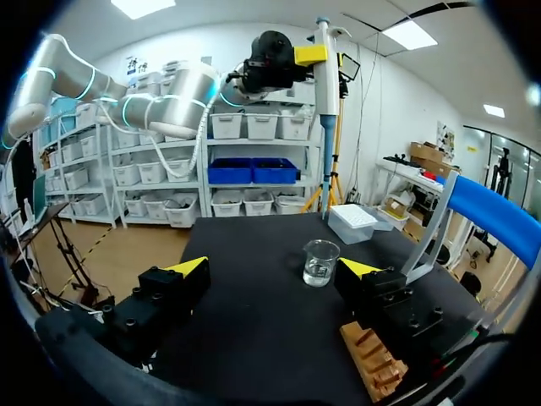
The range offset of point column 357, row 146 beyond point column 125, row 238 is 2.8 ft.
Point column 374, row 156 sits 8.1 ft from the camera.
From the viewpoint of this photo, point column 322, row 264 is 1.0 ft away.
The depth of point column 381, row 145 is 7.9 ft.
